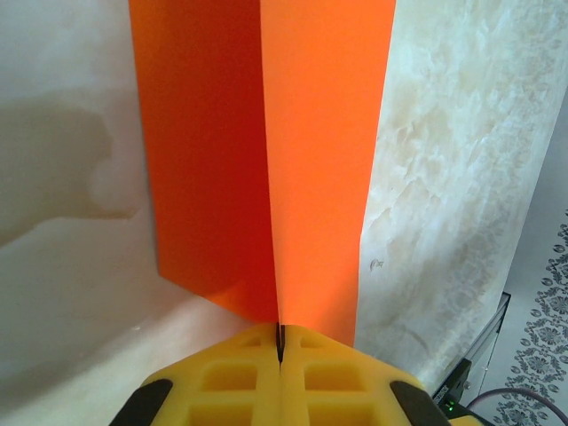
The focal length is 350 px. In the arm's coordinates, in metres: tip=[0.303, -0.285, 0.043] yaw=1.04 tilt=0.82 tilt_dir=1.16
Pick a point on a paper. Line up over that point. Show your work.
Paper: pixel (319, 160)
Spot straight below the gripper: (216, 300)
Offset right in the image: about 0.039 m
Offset up in the image: about 0.042 m
Image right, in the arm's axes = (cos(yaw), sin(yaw)) = (cos(1.04), sin(1.04)) = (0.506, 0.862)
Image up, in the arm's axes = (-sin(yaw), cos(yaw)) = (-0.862, 0.506)
Move = offset right * image right + offset up * image up = 0.039 * (0.506, 0.862) + 0.042 * (-0.862, 0.506) = (-0.016, 0.055) m
Target = tip + move = (0.303, -0.285) + (-0.016, 0.055) = (0.287, -0.230) m
Distance to move = sqrt((-0.016)^2 + 0.055^2) = 0.057 m
Lined up before the move (within 0.02 m)? 0.057 >= 0.02, so no
